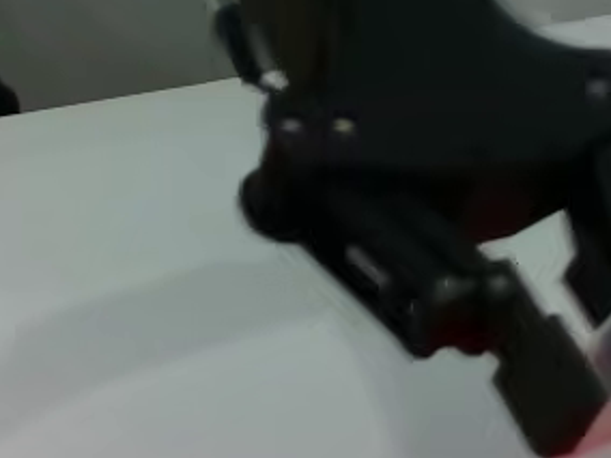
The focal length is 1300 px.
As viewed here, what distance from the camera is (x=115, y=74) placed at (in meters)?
2.169

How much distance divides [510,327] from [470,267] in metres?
0.015

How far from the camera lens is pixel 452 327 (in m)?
0.255

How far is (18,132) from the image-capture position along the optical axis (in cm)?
76.9

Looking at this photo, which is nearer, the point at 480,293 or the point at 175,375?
the point at 480,293

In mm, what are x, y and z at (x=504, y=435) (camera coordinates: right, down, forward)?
(75, 77, 493)

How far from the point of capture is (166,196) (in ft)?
2.243

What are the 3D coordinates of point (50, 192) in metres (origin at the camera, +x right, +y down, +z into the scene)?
(-0.136, -0.020, 0.698)

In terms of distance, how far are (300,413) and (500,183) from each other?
0.853 ft

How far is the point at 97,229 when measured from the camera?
65.8 cm

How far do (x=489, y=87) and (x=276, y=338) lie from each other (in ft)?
0.977

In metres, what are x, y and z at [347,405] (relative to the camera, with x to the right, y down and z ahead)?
(0.017, 0.069, 0.517)

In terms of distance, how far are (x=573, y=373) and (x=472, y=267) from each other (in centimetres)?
2.8

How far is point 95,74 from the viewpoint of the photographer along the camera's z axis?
2.169m

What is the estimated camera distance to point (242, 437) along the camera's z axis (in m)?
0.504

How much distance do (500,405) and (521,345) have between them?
257mm

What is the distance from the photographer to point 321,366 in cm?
54.0

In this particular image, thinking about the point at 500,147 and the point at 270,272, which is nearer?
the point at 500,147

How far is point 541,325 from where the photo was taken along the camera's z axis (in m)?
0.255

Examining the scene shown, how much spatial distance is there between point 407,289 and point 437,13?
2.72 inches
